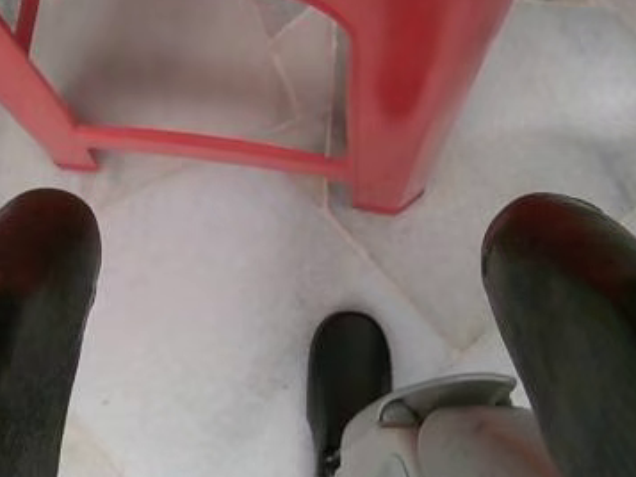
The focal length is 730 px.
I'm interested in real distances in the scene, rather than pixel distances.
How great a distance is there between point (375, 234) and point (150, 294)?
0.208 m

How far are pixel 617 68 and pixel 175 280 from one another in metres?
0.441

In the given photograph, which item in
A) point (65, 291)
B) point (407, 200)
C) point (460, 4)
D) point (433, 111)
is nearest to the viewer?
point (65, 291)

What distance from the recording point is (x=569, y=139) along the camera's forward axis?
0.660 metres

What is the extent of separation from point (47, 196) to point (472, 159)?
1.931 ft

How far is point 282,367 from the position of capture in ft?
2.085

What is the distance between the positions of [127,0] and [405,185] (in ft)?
1.078

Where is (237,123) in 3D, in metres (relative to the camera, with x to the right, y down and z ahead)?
(-0.073, -0.105, 0.644)

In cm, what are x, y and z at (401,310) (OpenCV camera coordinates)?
(7.2, 6.3, 64.3)

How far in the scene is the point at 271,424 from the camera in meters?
0.632

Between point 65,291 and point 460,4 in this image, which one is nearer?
point 65,291

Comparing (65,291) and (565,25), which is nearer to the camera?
(65,291)

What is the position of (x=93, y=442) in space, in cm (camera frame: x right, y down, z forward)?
(-20.0, 18.2, 62.7)

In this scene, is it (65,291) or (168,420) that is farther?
(168,420)

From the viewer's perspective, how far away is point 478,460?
235 millimetres

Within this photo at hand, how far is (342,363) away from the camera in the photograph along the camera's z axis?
1.957 ft

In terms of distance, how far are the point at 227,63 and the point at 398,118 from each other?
0.325 metres

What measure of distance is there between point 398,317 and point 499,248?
21.37 inches

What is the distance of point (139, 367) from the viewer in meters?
0.632

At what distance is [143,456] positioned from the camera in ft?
2.059

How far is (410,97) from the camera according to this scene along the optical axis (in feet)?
1.099

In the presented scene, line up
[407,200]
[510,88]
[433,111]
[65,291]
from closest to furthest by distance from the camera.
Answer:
[65,291] < [433,111] < [407,200] < [510,88]

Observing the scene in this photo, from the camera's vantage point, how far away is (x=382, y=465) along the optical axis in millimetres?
325
